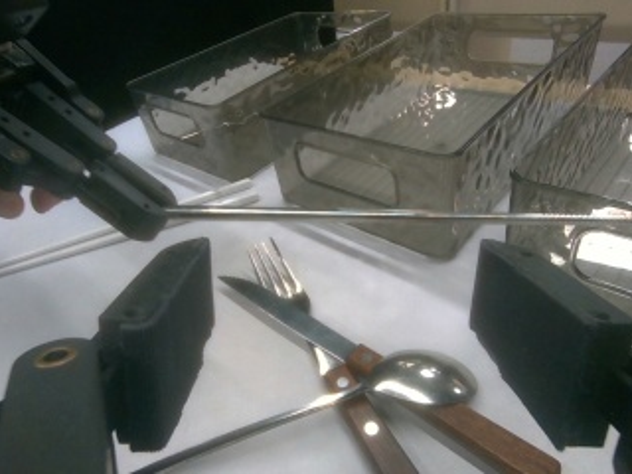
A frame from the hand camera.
How much distance separates the camera from the brown wooden handle at (368, 362)? Round it. Spell it out.
Answer:
twenty-one centimetres
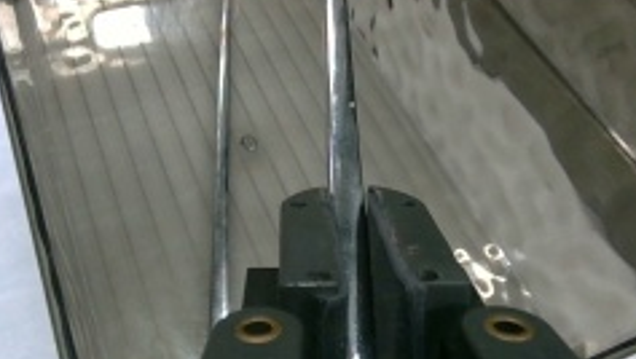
How much distance separates the camera from the point at (143, 95)? Round it. Spell it out.
Answer:
twenty-five centimetres
